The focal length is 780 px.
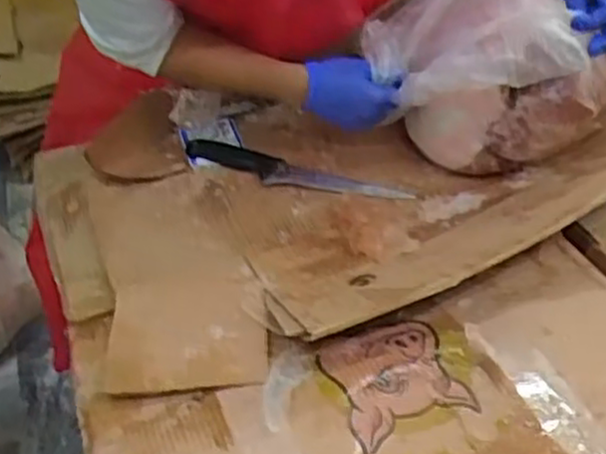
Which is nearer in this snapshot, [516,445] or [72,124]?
[516,445]

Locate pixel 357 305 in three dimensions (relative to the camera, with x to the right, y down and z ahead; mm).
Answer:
(55, 79, 782)

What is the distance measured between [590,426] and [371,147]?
488 mm

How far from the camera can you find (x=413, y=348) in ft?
2.590

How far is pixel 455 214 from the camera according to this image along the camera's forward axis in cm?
94.5

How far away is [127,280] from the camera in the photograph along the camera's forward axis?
894 millimetres

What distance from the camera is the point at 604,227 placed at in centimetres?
91.2

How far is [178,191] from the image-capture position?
1.005m

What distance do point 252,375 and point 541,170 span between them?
0.480 m

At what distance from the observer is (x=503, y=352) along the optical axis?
78.1cm

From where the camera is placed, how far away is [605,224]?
35.91 inches

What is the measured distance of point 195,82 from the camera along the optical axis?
0.994 metres

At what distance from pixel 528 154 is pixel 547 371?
1.023ft

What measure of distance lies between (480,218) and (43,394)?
110.0cm

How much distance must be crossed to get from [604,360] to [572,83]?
0.303 metres

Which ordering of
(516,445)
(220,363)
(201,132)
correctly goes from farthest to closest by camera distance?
(201,132) → (220,363) → (516,445)

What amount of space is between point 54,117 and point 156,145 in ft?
0.856

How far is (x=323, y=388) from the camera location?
74.7 centimetres

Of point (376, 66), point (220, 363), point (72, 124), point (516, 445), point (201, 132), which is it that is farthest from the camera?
point (72, 124)

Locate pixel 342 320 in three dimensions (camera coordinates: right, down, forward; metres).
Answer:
(0.039, 0.091, 0.764)

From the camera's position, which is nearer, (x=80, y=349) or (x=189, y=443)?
(x=189, y=443)

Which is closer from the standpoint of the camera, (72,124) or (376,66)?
(376,66)

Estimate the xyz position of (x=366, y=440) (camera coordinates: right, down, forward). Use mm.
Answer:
(58, 194, 708)
